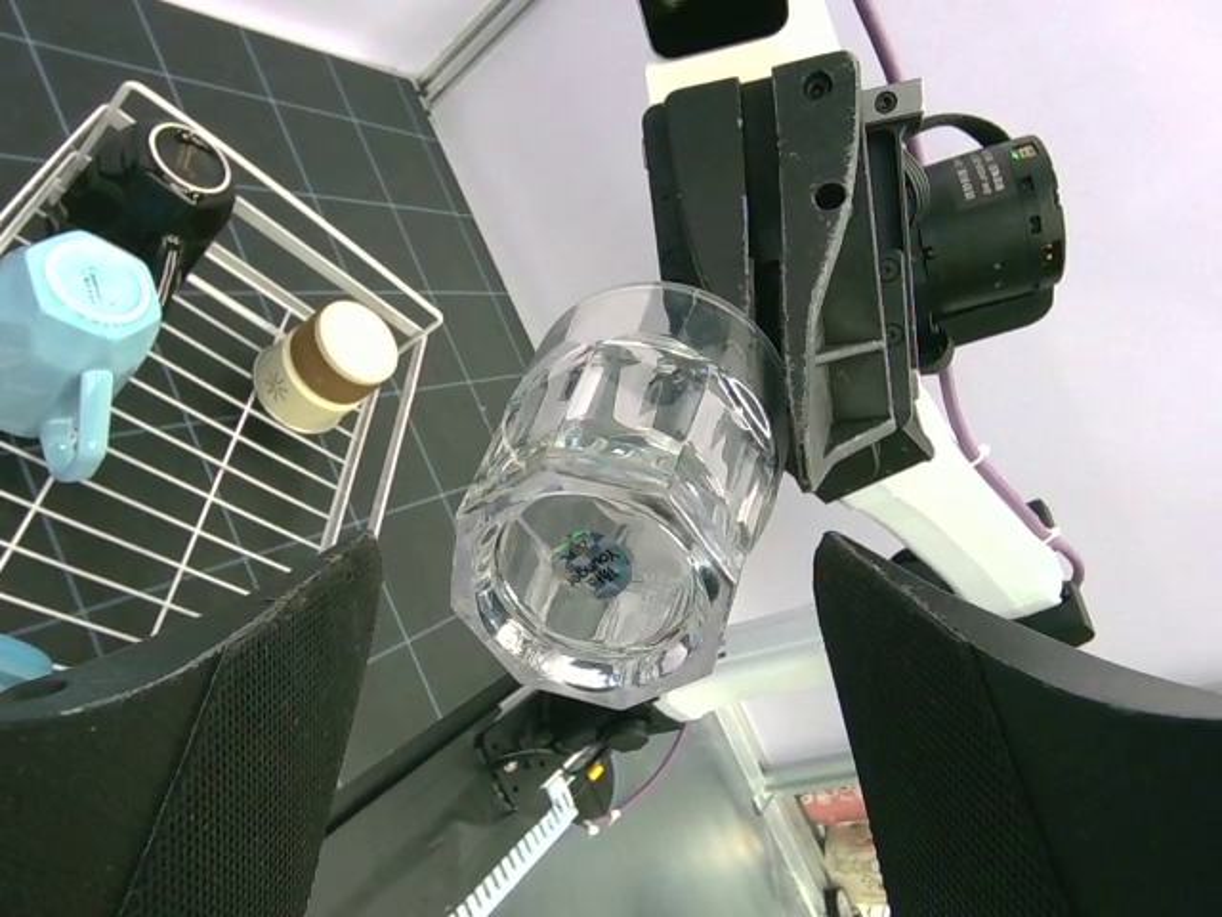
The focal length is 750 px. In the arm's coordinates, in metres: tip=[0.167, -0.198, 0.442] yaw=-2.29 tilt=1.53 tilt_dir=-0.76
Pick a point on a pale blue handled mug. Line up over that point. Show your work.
Pale blue handled mug: at (79, 297)
Spot straight below the gripper: (596, 554)
Gap right in the picture ≈ -0.085 m
Gap up in the picture ≈ 0.211 m
Picture right, in the arm's axes = (cos(yaw), sin(yaw)) = (cos(-2.29), sin(-2.29)) = (-0.659, -0.752)
Picture up, in the arm's axes = (-sin(yaw), cos(yaw)) = (0.752, -0.659)
Move = gap right * picture right + gap up * picture up = -0.085 * (-0.659, -0.752) + 0.211 * (0.752, -0.659) = (0.215, -0.075) m
Goal = tip + move = (0.167, -0.198) + (0.215, -0.075) = (0.382, -0.273) m
Length of the move = sqrt(0.215^2 + (-0.075)^2) = 0.228 m
Lined up to begin with (within 0.02 m)? 0.228 >= 0.02, so no
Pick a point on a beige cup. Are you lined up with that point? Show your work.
Beige cup: at (319, 371)
Spot straight below the gripper: (596, 554)
Gap right in the picture ≈ 0.057 m (as if seen from straight overhead; perspective puts the point's pixel left of the landing spot)
Gap up in the picture ≈ 0.289 m
Picture right, in the arm's axes = (cos(yaw), sin(yaw)) = (cos(-2.29), sin(-2.29)) = (-0.659, -0.752)
Picture up, in the arm's axes = (-sin(yaw), cos(yaw)) = (0.752, -0.659)
Move = gap right * picture right + gap up * picture up = 0.057 * (-0.659, -0.752) + 0.289 * (0.752, -0.659) = (0.180, -0.233) m
Goal = tip + move = (0.167, -0.198) + (0.180, -0.233) = (0.347, -0.431) m
Length of the move = sqrt(0.180^2 + (-0.233)^2) = 0.294 m
Lined up (within 0.02 m)? 0.294 >= 0.02, so no
